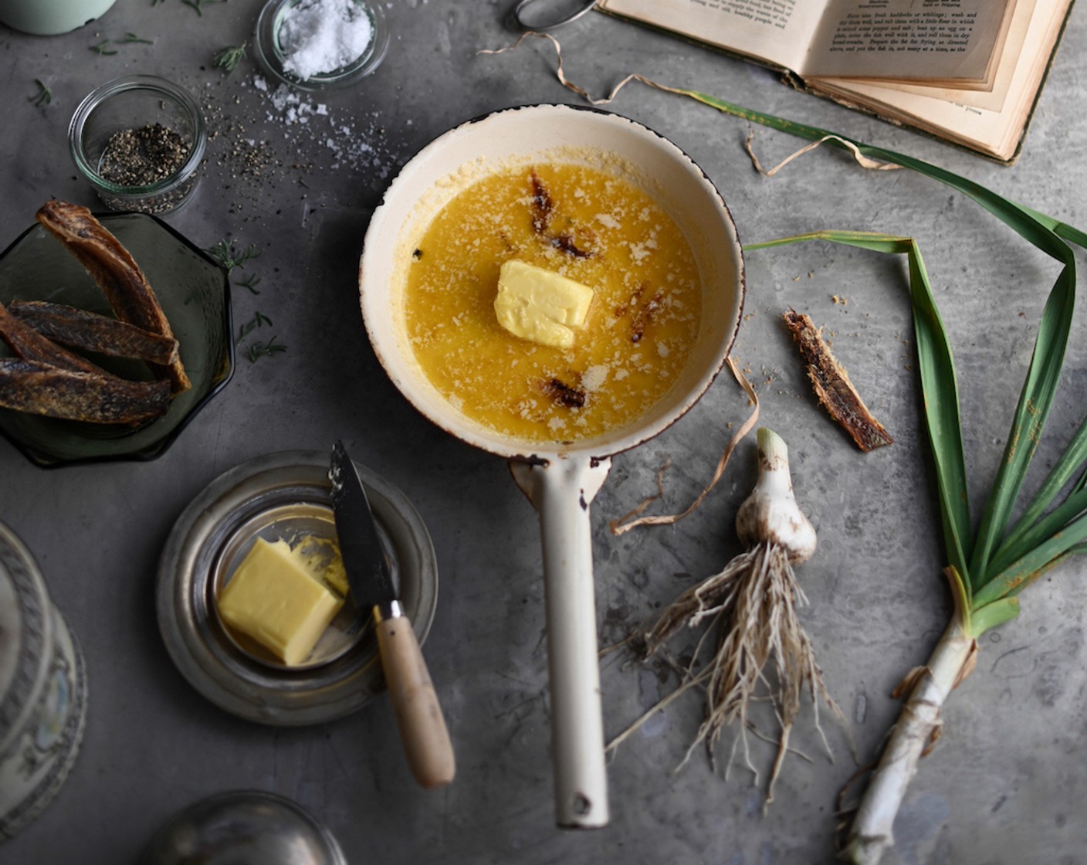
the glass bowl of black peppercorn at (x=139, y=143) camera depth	28.8 in
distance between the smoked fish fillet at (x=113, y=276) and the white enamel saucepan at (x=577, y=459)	9.5 in
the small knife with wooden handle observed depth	24.9 in
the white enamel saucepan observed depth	25.5 in
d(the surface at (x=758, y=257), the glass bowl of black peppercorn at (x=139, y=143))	13.5 in
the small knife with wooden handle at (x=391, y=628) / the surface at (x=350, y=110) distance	11.8 in
